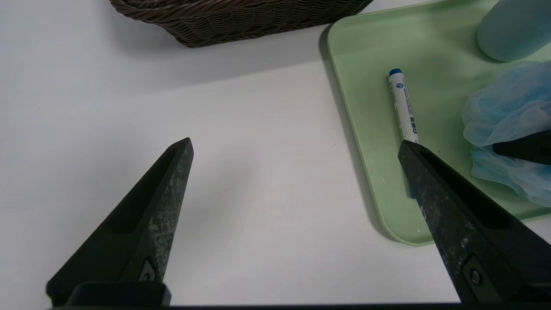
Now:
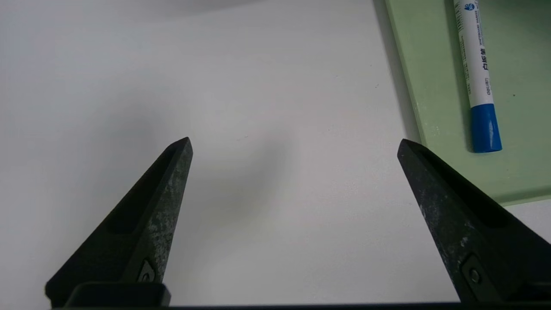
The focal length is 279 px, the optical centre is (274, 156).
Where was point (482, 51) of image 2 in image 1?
[411, 118]
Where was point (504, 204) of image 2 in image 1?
hidden
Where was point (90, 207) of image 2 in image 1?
hidden
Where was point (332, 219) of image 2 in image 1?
[302, 258]
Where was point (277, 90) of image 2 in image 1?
[253, 150]
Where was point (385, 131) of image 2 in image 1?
[342, 182]
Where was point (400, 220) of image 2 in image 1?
[357, 257]
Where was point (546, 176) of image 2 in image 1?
hidden
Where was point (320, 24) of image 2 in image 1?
[287, 96]
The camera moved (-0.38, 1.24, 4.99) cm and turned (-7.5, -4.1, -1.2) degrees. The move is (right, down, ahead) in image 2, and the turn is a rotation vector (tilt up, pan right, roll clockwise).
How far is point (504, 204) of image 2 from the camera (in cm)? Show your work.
Match in image 1: hidden, so can't triangulate
Estimated depth ≈ 22.0 cm
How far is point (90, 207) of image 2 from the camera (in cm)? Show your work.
Match in image 1: hidden, so can't triangulate
Estimated depth ≈ 25.0 cm
